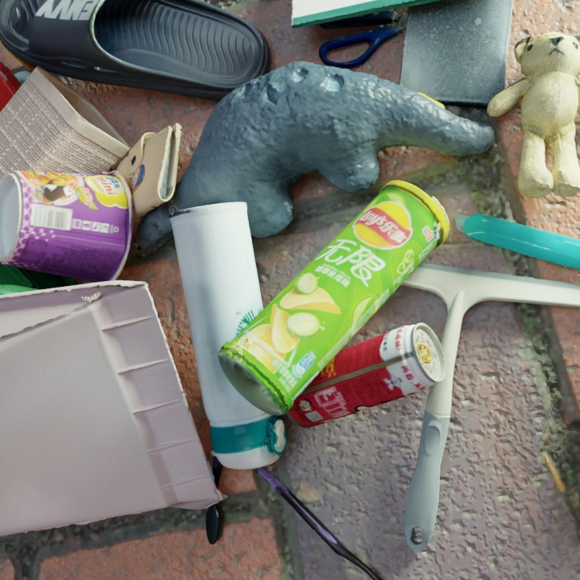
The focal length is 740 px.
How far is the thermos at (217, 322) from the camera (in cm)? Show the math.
Opposite edges: (207, 204), (254, 468)
Real span across the line of sight ≈ 23.1 cm
Span in the image = √((254 − 207)² + (468 − 204)²) = 268 px
Distance from the camera = focal length × real span ÷ span in the image = 740 × 23.1 ÷ 268 = 63.8 cm
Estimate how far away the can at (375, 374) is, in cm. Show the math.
Opposite edges: (289, 411), (444, 358)
Real span across the line of sight ≈ 13.5 cm
Span in the image = √((444 − 289)² + (411 − 358)²) = 164 px
Distance from the camera = focal length × real span ÷ span in the image = 740 × 13.5 ÷ 164 = 60.9 cm
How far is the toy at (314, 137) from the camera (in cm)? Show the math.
Opposite edges: (139, 249), (469, 119)
Real span across the line of sight ≈ 32.5 cm
Span in the image = √((469 − 139)² + (249 − 119)²) = 355 px
Distance from the camera = focal length × real span ÷ span in the image = 740 × 32.5 ÷ 355 = 67.7 cm
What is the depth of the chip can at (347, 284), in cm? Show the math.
Opposite edges: (240, 393), (436, 198)
Real span across the line of sight ≈ 22.5 cm
Span in the image = √((436 − 240)² + (393 − 198)²) = 276 px
Distance from the camera = focal length × real span ÷ span in the image = 740 × 22.5 ÷ 276 = 60.3 cm
